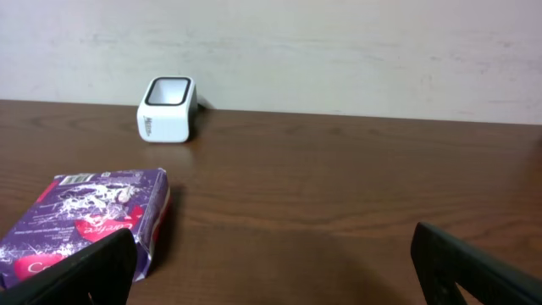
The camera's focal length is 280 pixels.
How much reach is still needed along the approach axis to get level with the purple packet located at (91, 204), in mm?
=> Estimated 146 mm.
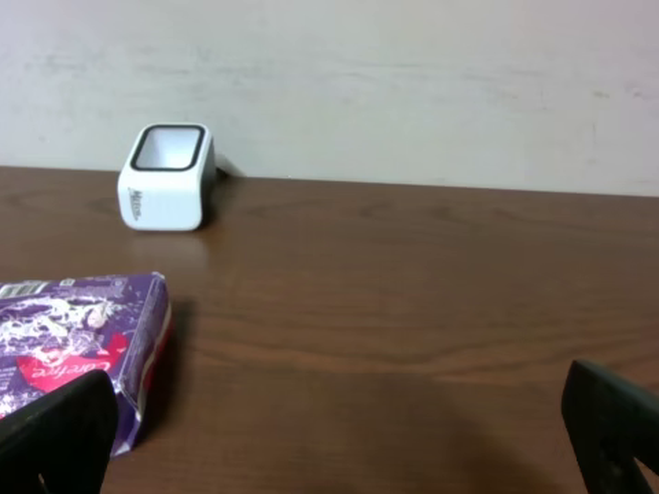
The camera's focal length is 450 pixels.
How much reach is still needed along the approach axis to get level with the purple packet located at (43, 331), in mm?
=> Estimated 146 mm.
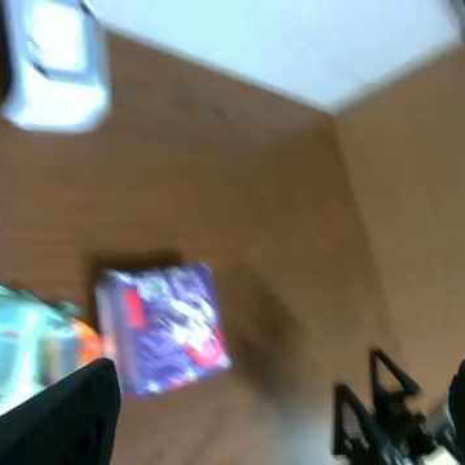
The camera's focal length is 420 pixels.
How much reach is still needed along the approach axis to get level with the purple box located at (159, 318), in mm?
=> Estimated 276 mm.
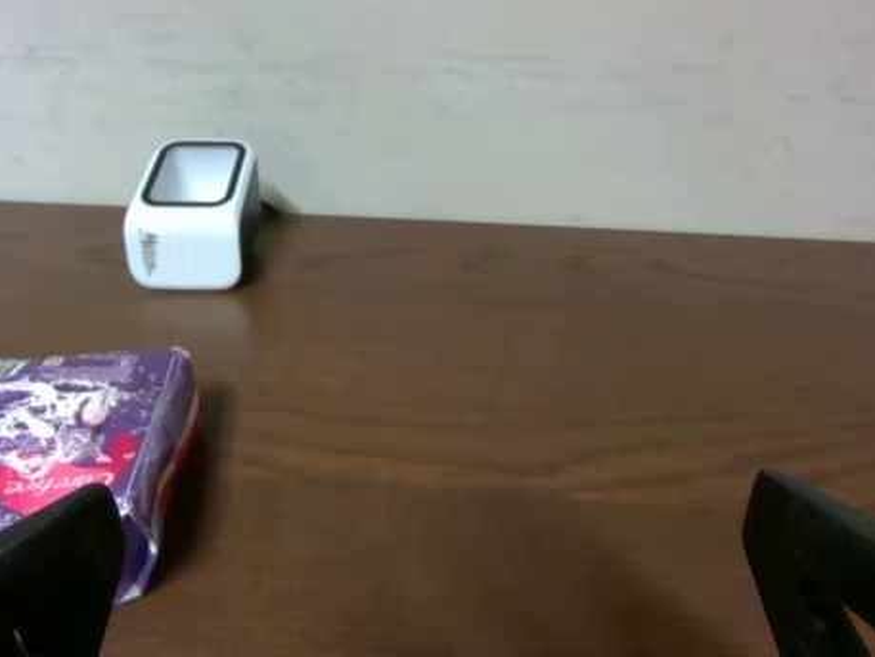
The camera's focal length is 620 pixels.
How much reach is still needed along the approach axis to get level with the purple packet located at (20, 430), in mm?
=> Estimated 146 mm.
